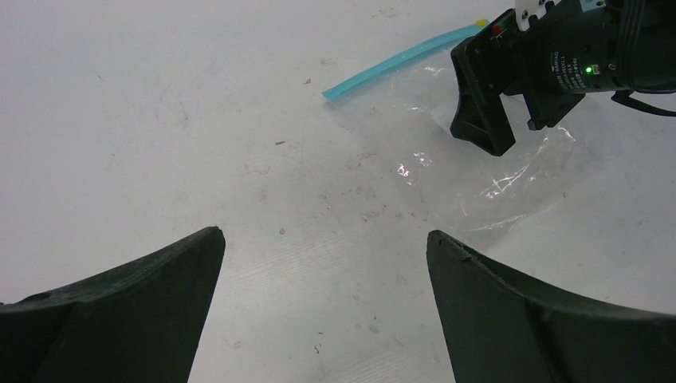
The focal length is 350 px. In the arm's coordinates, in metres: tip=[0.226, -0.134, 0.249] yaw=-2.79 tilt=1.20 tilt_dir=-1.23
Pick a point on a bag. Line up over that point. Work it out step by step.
Bag: at (478, 183)
Spot straight below the gripper: (325, 279)
Error right in the picture ≈ 0.181 m
Error up in the picture ≈ 0.113 m
Picture right, in the arm's axes = (cos(yaw), sin(yaw)) = (cos(-2.79), sin(-2.79)) = (-0.939, -0.344)
Picture up, in the arm's axes = (-sin(yaw), cos(yaw)) = (0.344, -0.939)
Move = error right × picture right + error up × picture up = 0.181 × (-0.939, -0.344) + 0.113 × (0.344, -0.939) = (-0.131, -0.168) m
Target = tip + move = (0.226, -0.134) + (-0.131, -0.168) = (0.095, -0.302) m
Distance to move = √((-0.131)² + (-0.168)²) = 0.213 m
Already lined up (within 0.02 m)? 0.213 ≥ 0.02, so no
